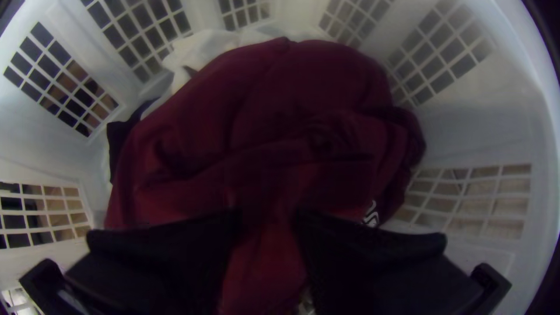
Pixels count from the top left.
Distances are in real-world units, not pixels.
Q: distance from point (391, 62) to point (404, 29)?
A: 5.6 centimeters
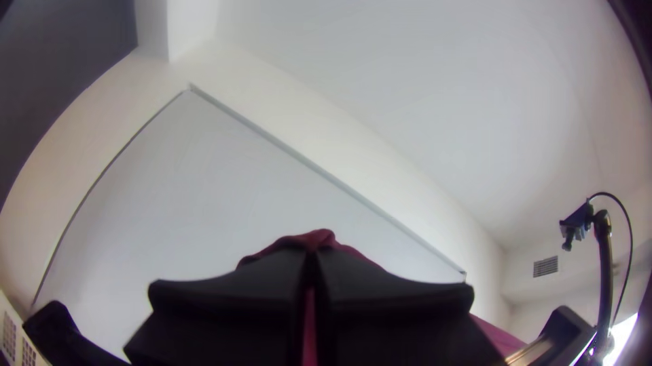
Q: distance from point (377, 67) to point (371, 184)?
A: 53.8 centimeters
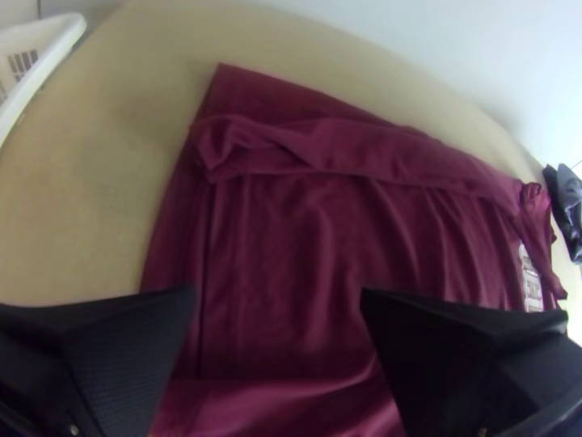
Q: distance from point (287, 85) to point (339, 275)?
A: 18.4 centimeters
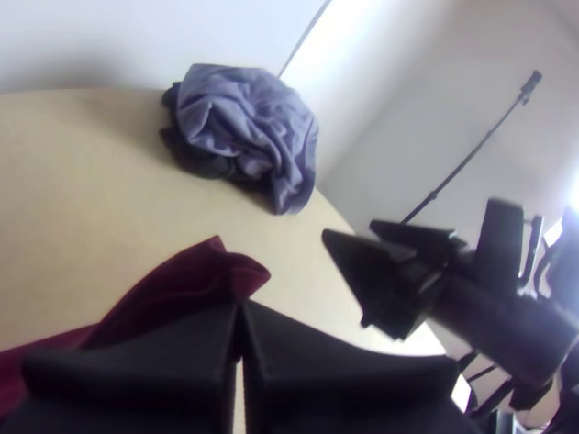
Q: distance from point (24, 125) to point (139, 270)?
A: 24.6 centimeters
